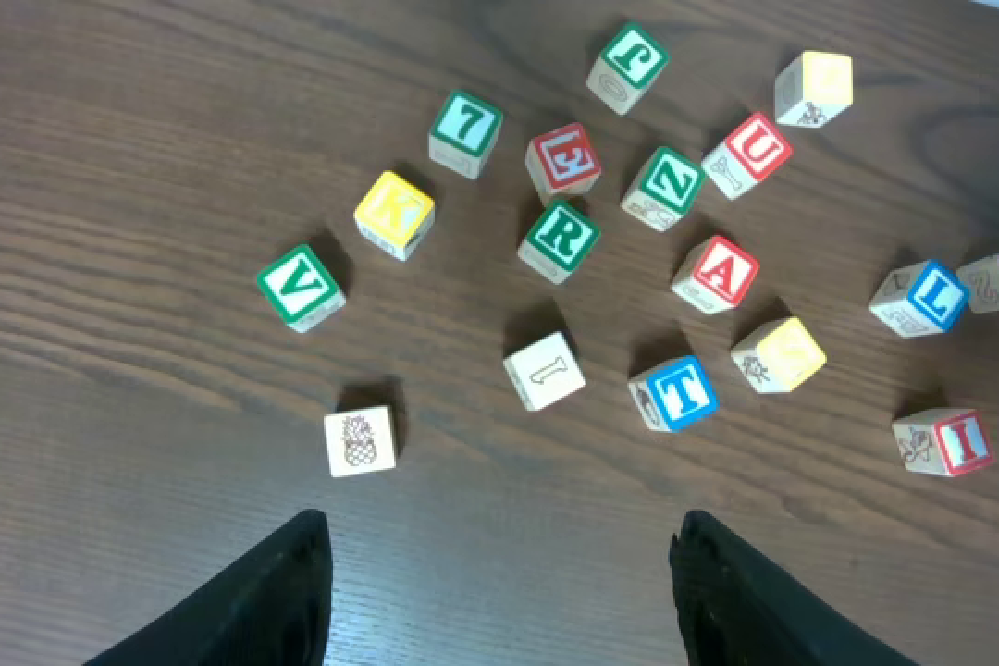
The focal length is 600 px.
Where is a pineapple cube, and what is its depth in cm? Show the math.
Position in the image: (357, 441)
Edges: (327, 446), (395, 436)
Apparent size = sqrt((395 - 327)**2 + (446 - 436)**2) = 69 px
Real size ~ 3.2 cm
Distance from the camera = focal length * real size / apparent size = 600 * 3.2 / 69 = 27.8 cm
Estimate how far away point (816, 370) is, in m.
0.348
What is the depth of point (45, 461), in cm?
29.7
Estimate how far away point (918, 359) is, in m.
0.356
